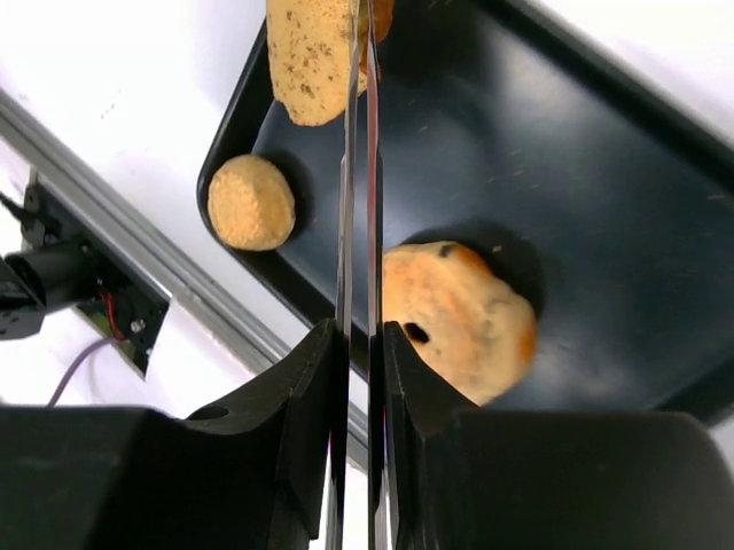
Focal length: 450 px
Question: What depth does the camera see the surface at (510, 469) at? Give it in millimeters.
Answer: Depth: 31 mm.

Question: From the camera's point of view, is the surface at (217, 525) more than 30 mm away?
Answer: yep

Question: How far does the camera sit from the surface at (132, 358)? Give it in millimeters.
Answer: Approximately 470 mm.

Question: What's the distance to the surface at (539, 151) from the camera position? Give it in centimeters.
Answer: I'd estimate 24.7 cm.

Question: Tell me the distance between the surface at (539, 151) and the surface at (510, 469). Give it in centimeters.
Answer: It comes to 24.4 cm.

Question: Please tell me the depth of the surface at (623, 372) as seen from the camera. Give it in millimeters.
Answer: Depth: 263 mm.

